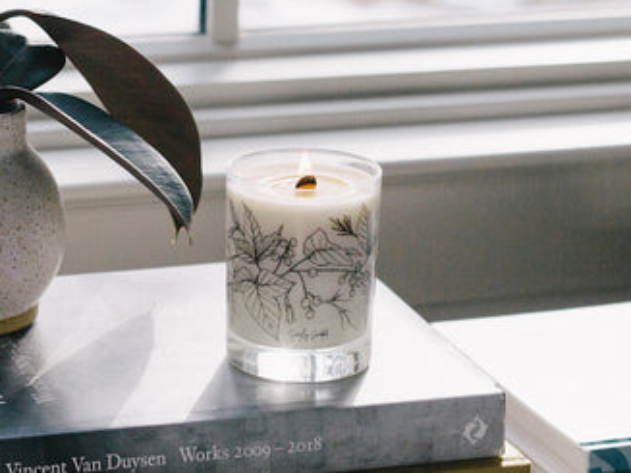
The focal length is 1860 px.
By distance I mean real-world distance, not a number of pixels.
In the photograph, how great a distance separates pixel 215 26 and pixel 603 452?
54 cm

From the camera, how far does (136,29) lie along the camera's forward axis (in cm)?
150

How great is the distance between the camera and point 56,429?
37.8 inches

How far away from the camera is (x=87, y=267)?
136 centimetres

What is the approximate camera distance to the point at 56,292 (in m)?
1.15

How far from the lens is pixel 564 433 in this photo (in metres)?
1.14

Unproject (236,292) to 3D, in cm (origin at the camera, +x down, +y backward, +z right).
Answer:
(3, -105, -4)

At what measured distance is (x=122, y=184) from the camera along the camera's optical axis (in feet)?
4.36

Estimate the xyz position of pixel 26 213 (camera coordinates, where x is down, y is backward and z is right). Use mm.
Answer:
(-13, -1041, -163)

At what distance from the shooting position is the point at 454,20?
1.62 m

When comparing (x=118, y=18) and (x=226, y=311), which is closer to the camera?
(x=226, y=311)

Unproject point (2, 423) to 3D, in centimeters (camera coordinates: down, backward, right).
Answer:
(10, -96, -16)

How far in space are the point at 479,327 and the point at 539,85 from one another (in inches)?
13.2

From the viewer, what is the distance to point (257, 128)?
1453 mm

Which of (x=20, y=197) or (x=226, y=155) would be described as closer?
(x=20, y=197)

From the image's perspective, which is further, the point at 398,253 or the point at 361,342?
the point at 398,253

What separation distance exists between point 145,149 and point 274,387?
151 millimetres

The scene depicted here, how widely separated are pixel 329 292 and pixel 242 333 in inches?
2.3

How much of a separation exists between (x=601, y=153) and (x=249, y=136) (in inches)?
10.8

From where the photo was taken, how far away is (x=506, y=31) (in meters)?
1.60

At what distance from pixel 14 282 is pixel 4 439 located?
13 cm
